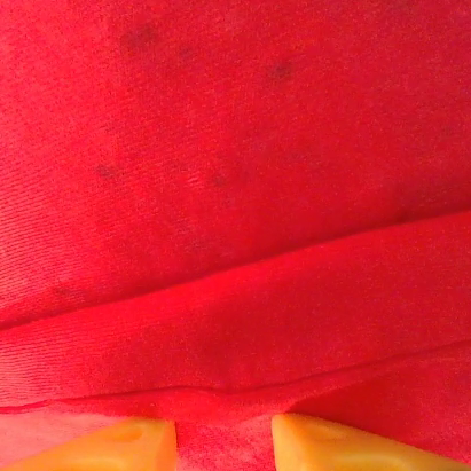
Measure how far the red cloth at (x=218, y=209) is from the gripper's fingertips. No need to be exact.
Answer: around 5 centimetres
